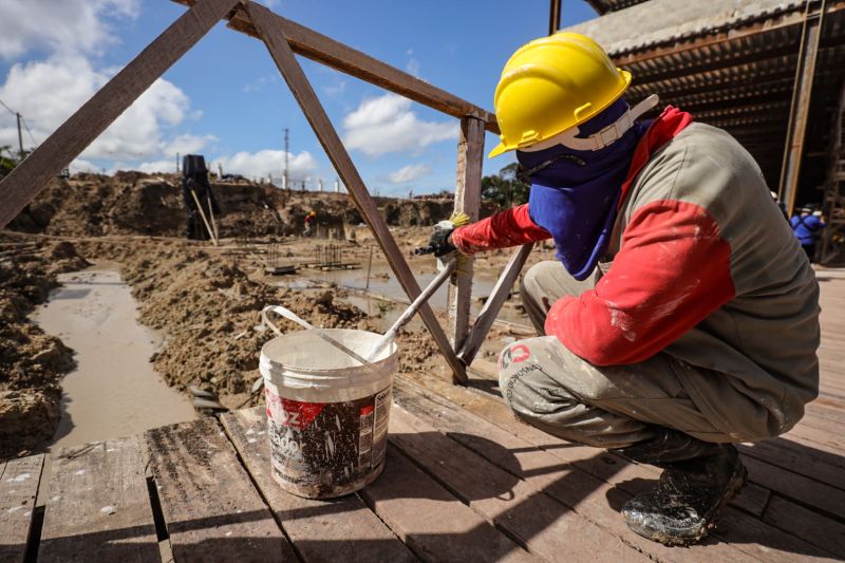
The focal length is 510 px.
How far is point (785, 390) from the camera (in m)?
0.936
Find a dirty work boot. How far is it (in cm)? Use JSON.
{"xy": [682, 487], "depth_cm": 105.1}
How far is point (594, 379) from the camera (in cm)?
99.4
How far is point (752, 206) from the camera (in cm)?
86.0
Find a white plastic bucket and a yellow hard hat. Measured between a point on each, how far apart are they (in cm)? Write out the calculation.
White plastic bucket: pixel (326, 408), depth ~ 107.4 cm
Yellow hard hat: pixel (554, 89), depth ~ 97.1 cm
Difference across the image ~ 77.1 cm
Depth difference = 107.4 - 97.1 = 10.3 cm
Straight-line distance = sqrt(difference across the image**2 + depth difference**2) = sqrt(77.1**2 + 10.3**2) = 77.8 cm
